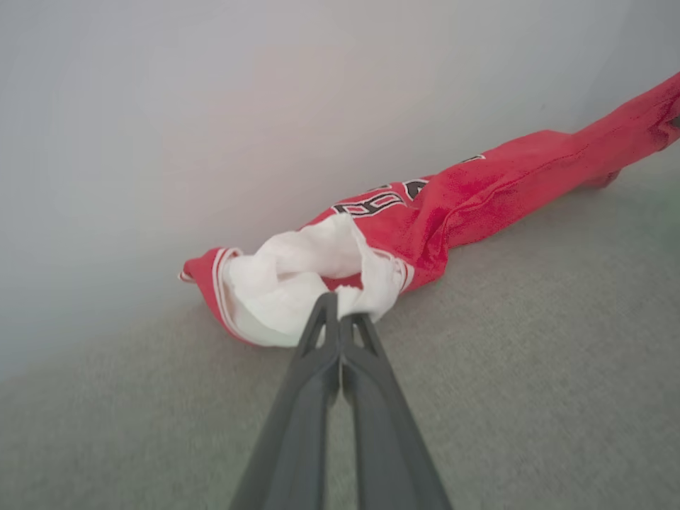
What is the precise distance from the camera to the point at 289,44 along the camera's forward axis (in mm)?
276

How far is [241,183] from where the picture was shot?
0.347 m

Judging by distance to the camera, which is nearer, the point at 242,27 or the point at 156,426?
the point at 156,426

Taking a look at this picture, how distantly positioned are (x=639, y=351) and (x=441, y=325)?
0.109 metres

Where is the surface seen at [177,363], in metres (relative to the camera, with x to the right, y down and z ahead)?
(-0.096, 0.064, 0.205)

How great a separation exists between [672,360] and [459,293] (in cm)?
11.8

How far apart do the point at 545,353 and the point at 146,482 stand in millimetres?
214

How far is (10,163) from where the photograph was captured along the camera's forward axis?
24.2 centimetres

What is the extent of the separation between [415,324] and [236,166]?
22.6 centimetres

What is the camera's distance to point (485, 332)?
0.203 meters

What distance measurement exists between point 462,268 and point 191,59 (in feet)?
0.818

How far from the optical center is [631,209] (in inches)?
10.55

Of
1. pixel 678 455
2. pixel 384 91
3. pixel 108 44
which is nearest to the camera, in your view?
pixel 678 455

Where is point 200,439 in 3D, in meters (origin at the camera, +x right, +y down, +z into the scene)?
(-0.069, 0.092, 0.174)

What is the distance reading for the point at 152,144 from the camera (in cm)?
28.1

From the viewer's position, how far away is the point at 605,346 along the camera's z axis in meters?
0.192

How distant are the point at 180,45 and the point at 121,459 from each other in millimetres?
262

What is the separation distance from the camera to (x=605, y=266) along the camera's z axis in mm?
230

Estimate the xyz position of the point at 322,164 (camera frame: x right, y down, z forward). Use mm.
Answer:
(-19, -99, 377)

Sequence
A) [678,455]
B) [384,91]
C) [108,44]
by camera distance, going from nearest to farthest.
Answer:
[678,455], [108,44], [384,91]

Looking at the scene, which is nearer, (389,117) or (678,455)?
(678,455)

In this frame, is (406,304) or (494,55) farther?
(494,55)

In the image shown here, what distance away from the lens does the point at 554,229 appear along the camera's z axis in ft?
0.847
